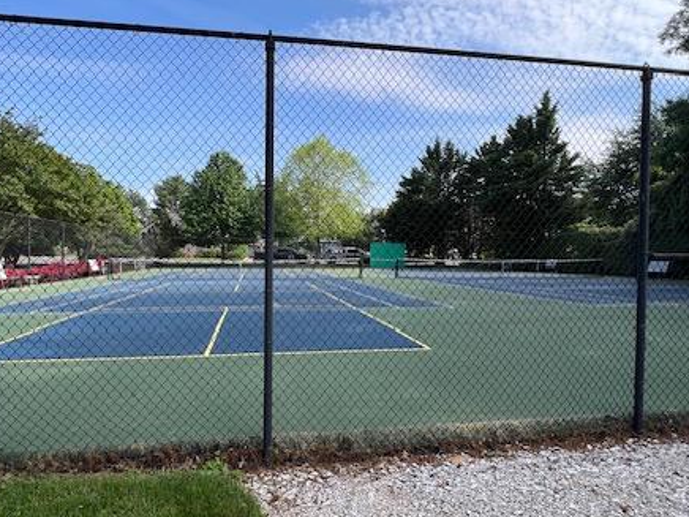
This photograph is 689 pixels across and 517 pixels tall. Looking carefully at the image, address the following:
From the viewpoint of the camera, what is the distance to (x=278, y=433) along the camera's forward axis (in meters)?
3.96

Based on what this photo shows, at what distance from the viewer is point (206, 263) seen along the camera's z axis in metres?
10.4

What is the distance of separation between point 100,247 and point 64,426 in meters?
22.5

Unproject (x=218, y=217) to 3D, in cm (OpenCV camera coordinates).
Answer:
(-180, -58, 759)

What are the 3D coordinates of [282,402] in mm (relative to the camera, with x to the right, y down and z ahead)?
(-633, 1442, 5353)

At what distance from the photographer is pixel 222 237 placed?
26.5 ft

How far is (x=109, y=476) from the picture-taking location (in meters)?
3.15

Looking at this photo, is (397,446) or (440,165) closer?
(397,446)

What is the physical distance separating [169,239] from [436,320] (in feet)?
24.3

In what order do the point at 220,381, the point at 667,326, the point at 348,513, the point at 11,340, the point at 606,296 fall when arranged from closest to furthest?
the point at 348,513 → the point at 220,381 → the point at 11,340 → the point at 667,326 → the point at 606,296

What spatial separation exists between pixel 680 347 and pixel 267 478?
26.7 ft

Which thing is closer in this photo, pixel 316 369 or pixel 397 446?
pixel 397 446

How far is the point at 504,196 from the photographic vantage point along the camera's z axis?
1100 cm

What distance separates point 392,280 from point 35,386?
22223mm

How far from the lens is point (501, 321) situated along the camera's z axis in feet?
39.6

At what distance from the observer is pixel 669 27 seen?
24.7 m

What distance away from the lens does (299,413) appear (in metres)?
4.98

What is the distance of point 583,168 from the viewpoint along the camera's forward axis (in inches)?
1586

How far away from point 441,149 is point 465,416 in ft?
13.6

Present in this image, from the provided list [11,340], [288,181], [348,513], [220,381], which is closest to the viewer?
[348,513]

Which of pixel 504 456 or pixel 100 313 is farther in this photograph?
pixel 100 313

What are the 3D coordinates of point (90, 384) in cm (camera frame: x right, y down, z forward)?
(-286, 142, 588)

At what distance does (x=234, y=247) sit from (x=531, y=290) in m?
14.9
